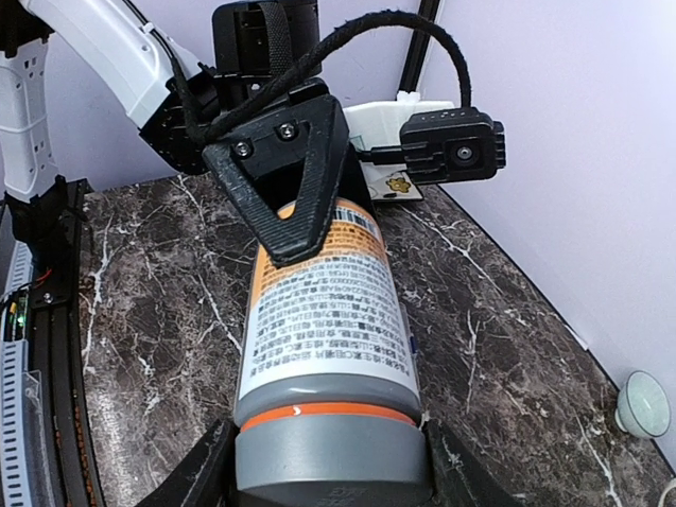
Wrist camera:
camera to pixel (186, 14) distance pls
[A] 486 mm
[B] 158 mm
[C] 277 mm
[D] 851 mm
[A]

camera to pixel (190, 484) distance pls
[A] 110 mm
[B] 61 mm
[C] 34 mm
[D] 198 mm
[B]

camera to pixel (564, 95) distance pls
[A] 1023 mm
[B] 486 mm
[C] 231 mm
[B]

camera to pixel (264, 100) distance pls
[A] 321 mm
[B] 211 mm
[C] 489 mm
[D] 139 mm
[D]

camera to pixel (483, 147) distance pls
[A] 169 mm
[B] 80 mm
[A]

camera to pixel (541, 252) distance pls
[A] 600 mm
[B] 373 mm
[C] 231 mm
[A]

